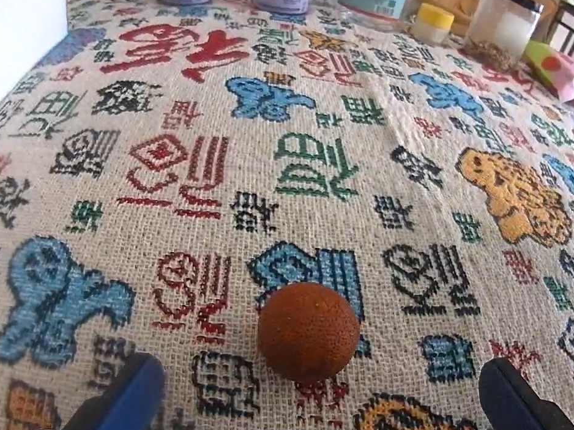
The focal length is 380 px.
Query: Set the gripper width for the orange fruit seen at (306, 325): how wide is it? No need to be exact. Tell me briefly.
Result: Around 0.03 m, I'd say.
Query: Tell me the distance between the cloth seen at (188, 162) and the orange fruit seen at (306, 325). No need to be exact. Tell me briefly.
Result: Roughly 0.12 m in a straight line.
